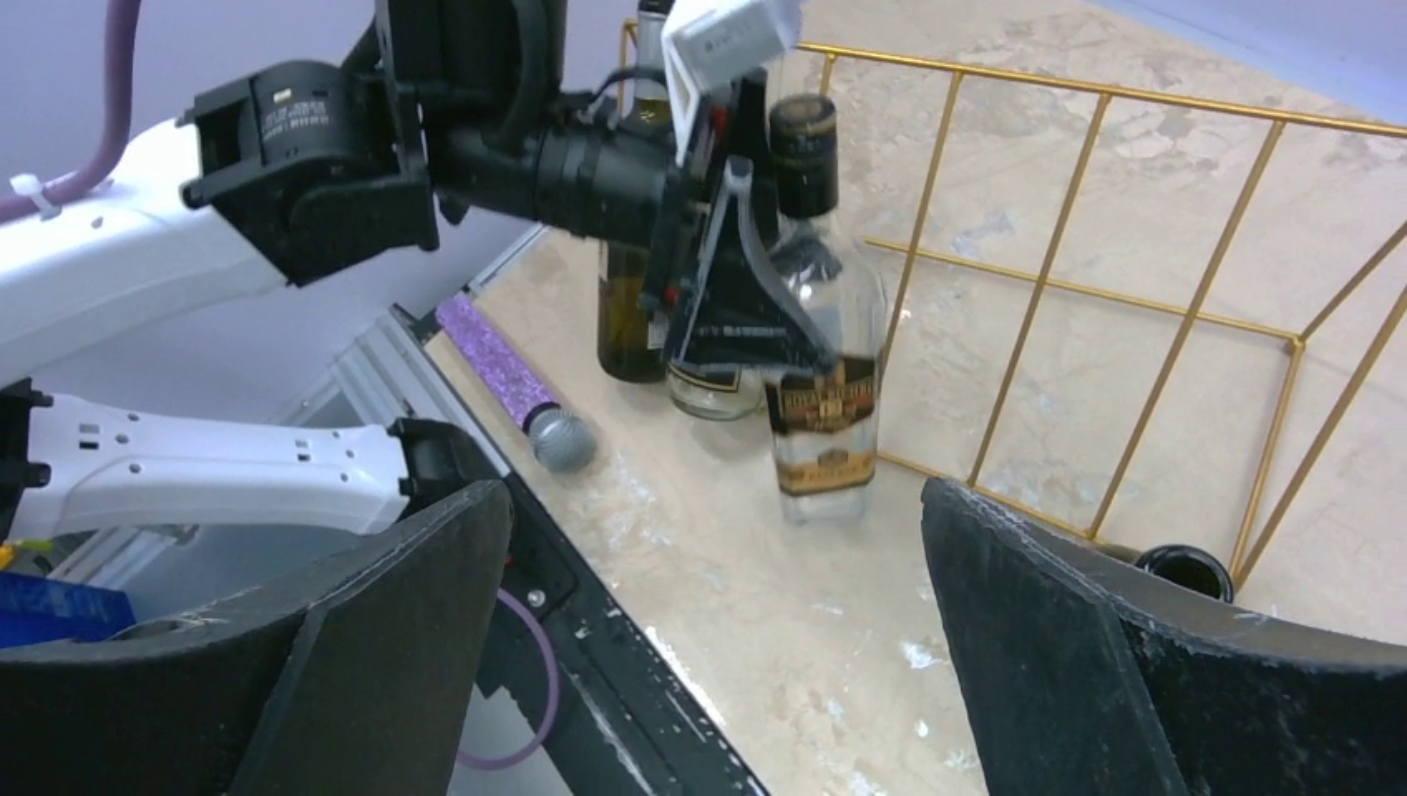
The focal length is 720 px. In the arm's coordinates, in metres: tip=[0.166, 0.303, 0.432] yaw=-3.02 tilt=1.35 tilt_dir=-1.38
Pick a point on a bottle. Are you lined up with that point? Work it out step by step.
Bottle: pixel (823, 410)
Spot straight below the gripper: (886, 737)
Offset right in the picture ~ 0.001 m
Offset up in the picture ~ 0.145 m
Picture right, in the arm's axes = (cos(yaw), sin(yaw)) = (cos(-3.02), sin(-3.02)) = (-0.993, -0.121)
Picture up, in the arm's axes = (-sin(yaw), cos(yaw)) = (0.121, -0.993)
Move = offset right * picture right + offset up * picture up = 0.001 * (-0.993, -0.121) + 0.145 * (0.121, -0.993) = (0.017, -0.144) m
Goal = tip + move = (0.166, 0.303) + (0.017, -0.144) = (0.183, 0.159) m
Length of the move = sqrt(0.017**2 + (-0.144)**2) = 0.145 m
Lined up (within 0.02 m)? 0.145 >= 0.02, so no
